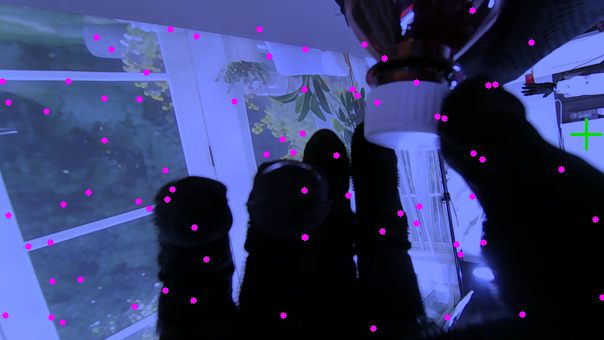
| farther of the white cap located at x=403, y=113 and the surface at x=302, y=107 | the surface at x=302, y=107 |
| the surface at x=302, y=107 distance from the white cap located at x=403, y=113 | 57.3 cm |
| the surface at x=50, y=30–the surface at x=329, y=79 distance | 55.7 cm |
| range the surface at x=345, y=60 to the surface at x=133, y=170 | 62.9 cm |
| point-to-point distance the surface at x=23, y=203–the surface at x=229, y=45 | 39.5 cm |
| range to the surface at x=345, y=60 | 77.5 cm |
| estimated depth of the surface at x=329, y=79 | 71.6 cm |
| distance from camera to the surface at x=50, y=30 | 33.0 cm |
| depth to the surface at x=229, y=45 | 50.2 cm |
